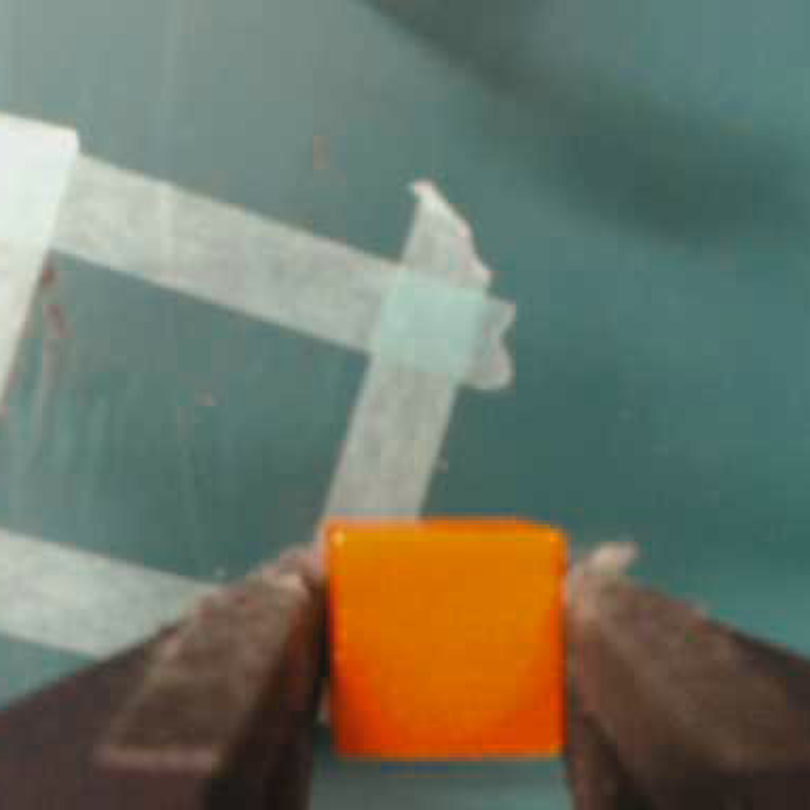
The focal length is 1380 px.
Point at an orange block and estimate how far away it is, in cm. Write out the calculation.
Position in the image: (445, 641)
Opposite edges: (446, 519), (446, 760)
Size in pixels = 760 - 519 = 241 px
True size ≈ 2.6 cm
Distance from the camera = focal length × true size / size in pixels = 1380 × 2.6 / 241 = 14.9 cm
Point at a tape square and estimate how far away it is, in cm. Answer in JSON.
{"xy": [159, 424], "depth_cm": 16.3}
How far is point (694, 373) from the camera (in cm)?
17.8
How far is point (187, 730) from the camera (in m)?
0.099
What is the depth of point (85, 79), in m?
0.159
